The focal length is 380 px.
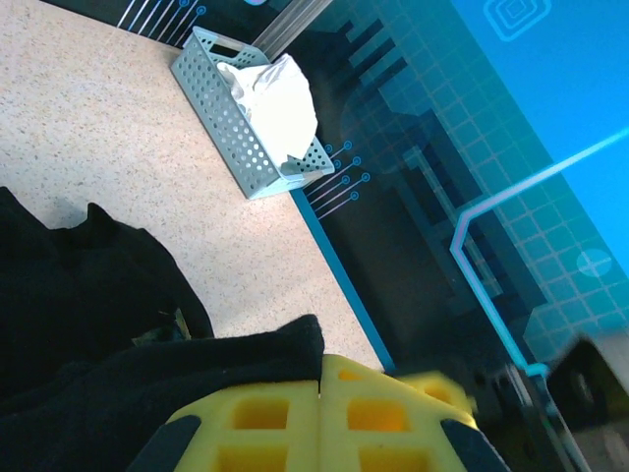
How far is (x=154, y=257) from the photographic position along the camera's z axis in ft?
1.274

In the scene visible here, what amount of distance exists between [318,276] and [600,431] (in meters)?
0.567

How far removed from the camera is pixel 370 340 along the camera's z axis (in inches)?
28.74

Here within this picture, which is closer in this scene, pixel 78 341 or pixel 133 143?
pixel 78 341

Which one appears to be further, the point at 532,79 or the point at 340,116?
the point at 340,116

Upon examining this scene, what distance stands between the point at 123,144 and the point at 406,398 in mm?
523

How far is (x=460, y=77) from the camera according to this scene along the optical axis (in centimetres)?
63.3

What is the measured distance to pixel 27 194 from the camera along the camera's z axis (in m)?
0.372

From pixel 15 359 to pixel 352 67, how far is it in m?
0.679

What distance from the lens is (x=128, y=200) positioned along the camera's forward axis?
0.459 meters

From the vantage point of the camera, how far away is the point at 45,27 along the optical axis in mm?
489

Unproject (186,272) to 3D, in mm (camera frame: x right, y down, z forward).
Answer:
(-158, 46, 472)

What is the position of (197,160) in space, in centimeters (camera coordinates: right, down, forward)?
(-18.1, -11.5, 58.9)

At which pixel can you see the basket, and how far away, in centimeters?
(221, 112), 61.3 centimeters

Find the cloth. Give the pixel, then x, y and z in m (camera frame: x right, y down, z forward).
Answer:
(109,306), at (-0.171, 0.059, 0.317)

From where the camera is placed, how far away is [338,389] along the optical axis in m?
0.072

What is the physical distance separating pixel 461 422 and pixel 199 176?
564mm

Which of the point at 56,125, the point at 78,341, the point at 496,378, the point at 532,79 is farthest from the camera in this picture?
the point at 532,79

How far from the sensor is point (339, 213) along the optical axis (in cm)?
77.8
